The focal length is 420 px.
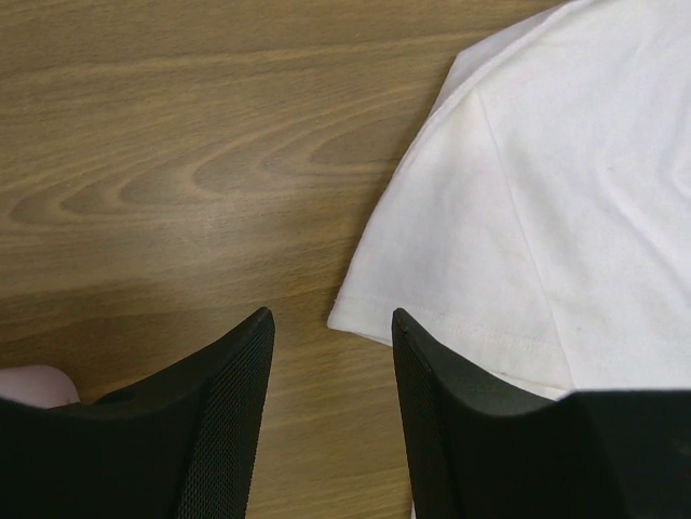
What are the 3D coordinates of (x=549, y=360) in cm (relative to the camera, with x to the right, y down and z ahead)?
(10.8, 5.1, 22.6)

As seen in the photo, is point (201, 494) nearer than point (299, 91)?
Yes

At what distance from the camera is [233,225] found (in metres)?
0.207

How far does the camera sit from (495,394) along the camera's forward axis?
0.075 metres

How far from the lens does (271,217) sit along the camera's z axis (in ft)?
0.682

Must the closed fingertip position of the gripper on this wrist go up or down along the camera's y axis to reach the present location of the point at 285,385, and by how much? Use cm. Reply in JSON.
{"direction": "down", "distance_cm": 4.4}

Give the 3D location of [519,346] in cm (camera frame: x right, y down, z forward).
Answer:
(9.1, 4.3, 22.3)

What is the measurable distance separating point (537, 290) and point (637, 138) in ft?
0.306

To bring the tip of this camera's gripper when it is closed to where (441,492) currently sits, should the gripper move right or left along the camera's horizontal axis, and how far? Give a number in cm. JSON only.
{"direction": "right", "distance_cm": 2.2}

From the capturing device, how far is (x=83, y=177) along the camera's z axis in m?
0.199

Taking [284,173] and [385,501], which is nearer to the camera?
[284,173]

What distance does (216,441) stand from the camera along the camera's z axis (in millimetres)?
86

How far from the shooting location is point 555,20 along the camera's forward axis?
20.5cm

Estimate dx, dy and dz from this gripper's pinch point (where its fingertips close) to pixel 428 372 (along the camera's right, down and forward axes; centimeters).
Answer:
(2.3, 0.4, -6.1)

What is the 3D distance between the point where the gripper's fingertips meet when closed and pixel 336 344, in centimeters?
7.2

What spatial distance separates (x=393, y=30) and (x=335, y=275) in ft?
0.400

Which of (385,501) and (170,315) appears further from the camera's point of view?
(385,501)

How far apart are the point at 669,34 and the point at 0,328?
362mm

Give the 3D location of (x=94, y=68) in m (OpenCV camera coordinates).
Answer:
(-0.118, -0.091, 0.194)

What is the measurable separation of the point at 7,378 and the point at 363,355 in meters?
0.156

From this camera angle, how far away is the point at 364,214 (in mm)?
212

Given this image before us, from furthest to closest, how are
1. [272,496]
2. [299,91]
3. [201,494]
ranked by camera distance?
[272,496] → [299,91] → [201,494]

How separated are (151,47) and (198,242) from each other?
0.305 ft

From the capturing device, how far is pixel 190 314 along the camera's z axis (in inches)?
8.27

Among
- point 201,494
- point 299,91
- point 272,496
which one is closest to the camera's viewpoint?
point 201,494

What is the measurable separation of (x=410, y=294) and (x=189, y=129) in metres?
0.134

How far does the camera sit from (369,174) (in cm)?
21.0
